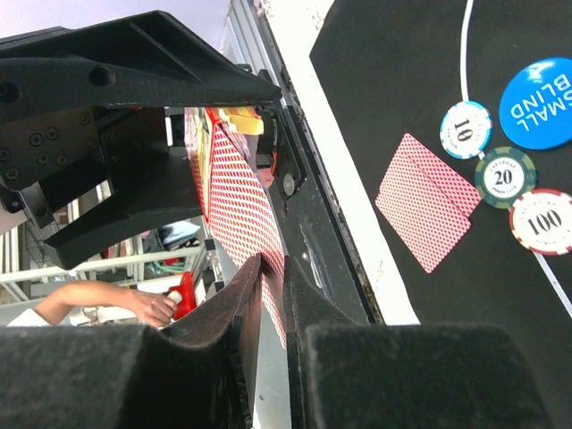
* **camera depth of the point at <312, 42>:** 41.0 cm
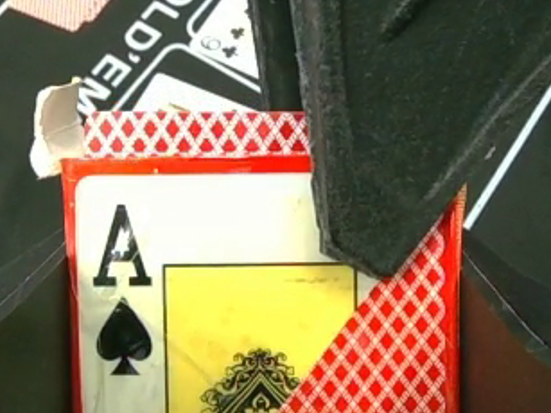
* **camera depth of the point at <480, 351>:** 10.2 cm
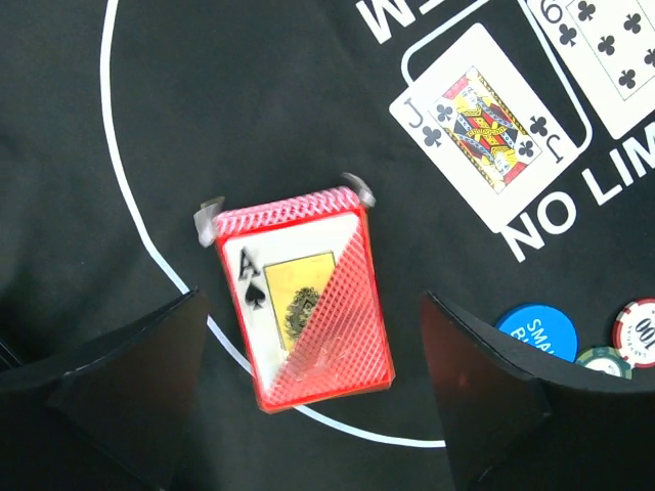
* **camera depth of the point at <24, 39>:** 17.9 cm
